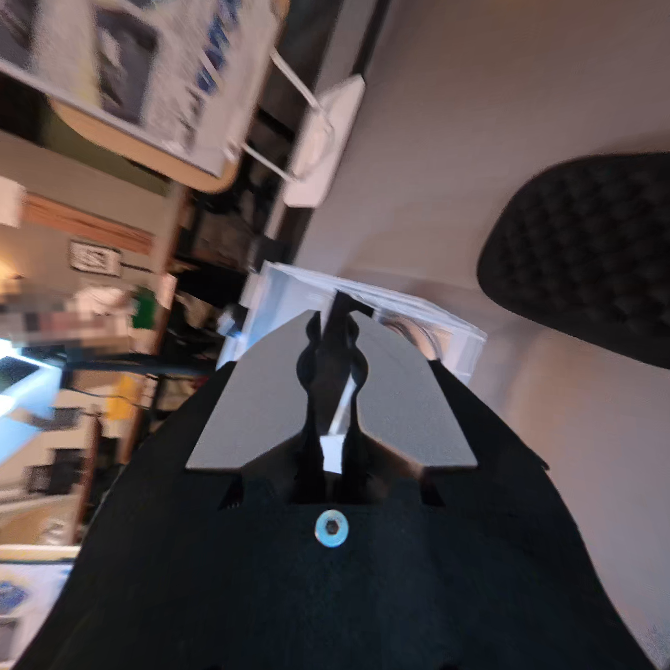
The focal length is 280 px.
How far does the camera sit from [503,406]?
239 mm

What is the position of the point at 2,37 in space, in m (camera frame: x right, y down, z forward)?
(-0.398, -0.357, 0.337)

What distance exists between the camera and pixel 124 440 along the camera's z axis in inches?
69.82

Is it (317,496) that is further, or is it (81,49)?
(81,49)

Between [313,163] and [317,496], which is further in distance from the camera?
[313,163]

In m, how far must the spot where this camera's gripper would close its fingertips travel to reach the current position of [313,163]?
0.519

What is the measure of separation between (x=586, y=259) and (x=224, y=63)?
52.5cm

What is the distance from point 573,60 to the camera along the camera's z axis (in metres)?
0.245

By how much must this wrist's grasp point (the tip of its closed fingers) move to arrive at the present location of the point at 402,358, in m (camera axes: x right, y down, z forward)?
(0.024, 0.018, -0.048)

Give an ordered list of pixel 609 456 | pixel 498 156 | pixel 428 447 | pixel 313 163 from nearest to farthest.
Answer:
pixel 428 447
pixel 609 456
pixel 498 156
pixel 313 163

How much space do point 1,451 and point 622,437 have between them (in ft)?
3.037

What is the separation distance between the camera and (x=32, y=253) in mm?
4209

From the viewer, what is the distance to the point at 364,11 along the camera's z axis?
0.521 m

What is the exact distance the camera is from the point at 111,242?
7.126 feet

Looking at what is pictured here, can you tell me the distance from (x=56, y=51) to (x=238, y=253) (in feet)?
8.419

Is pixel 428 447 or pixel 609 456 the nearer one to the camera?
pixel 428 447

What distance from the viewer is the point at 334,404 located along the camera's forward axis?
0.358 meters

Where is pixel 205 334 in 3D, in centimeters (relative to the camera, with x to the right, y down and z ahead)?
(-97.9, -0.7, 212.2)

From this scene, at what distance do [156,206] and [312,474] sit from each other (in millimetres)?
5799

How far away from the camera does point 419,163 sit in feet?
1.165

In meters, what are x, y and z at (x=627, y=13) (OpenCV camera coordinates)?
(0.231, -0.253, 0.222)

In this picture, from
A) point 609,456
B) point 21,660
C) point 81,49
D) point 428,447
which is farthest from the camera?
point 81,49

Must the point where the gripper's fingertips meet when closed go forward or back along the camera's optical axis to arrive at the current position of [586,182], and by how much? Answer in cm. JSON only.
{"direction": "forward", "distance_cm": 6.2}

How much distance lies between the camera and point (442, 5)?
37.5 centimetres

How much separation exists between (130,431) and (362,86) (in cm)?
206.5

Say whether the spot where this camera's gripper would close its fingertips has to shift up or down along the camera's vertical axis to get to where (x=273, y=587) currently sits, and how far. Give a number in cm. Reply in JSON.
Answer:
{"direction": "down", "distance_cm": 4.8}

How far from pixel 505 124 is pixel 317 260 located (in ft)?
0.996
